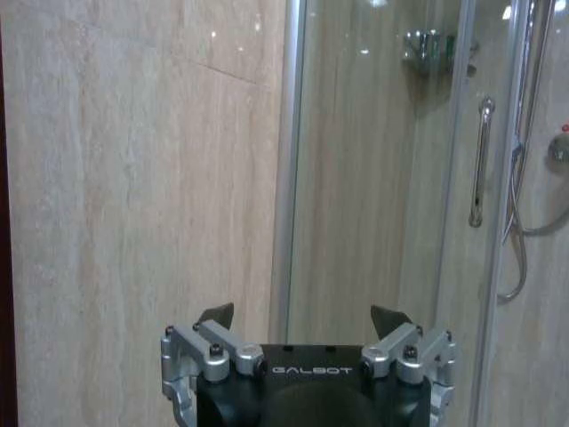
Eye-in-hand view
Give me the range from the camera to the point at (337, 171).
Around 0.640 metres
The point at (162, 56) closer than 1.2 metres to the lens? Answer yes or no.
Yes
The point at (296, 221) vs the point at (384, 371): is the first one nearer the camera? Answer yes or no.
No
